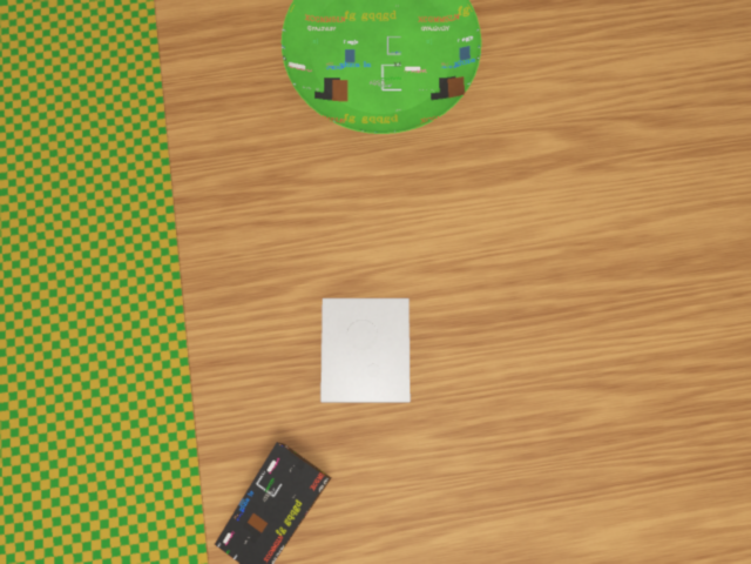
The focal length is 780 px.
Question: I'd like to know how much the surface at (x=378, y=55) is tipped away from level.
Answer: 0 degrees

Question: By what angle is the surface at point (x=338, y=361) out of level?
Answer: 0 degrees

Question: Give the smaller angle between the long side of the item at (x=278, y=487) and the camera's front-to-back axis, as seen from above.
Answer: 33 degrees

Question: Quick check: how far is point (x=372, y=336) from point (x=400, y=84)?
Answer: 12.2 inches

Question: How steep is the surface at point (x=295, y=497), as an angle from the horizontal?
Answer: 29 degrees

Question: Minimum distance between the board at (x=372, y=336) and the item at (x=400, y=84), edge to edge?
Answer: 7.6 inches

